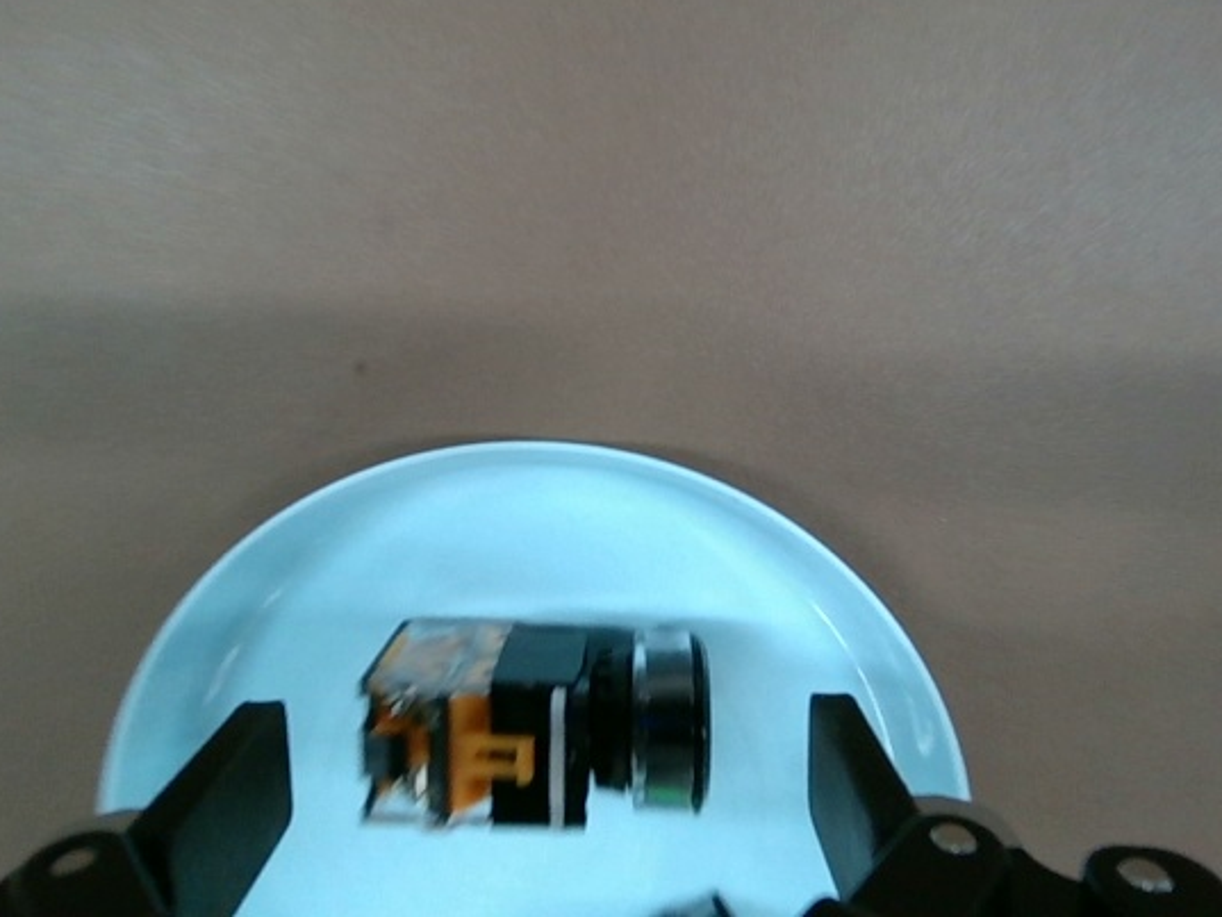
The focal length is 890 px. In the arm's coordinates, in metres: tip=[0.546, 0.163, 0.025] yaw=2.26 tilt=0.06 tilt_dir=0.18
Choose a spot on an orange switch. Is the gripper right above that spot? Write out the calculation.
Orange switch: pixel (533, 722)
Spot straight below the gripper: (554, 713)
Gap right in the image ≈ -0.004 m
Gap up in the image ≈ -0.002 m
Image right, in the arm's axes = (cos(yaw), sin(yaw)) = (cos(2.26), sin(2.26)) = (-0.636, 0.772)
Image up, in the arm's axes = (-sin(yaw), cos(yaw)) = (-0.772, -0.636)
Move = gap right × image right + gap up × image up = -0.004 × (-0.636, 0.772) + (-0.002) × (-0.772, -0.636) = (0.004, -0.002) m
New position = tip + move = (0.546, 0.163) + (0.004, -0.002) = (0.550, 0.161) m
Distance to move = √(0.004² + (-0.002)²) = 0.004 m
Lined up (within 0.02 m)? 0.004 < 0.02, so yes
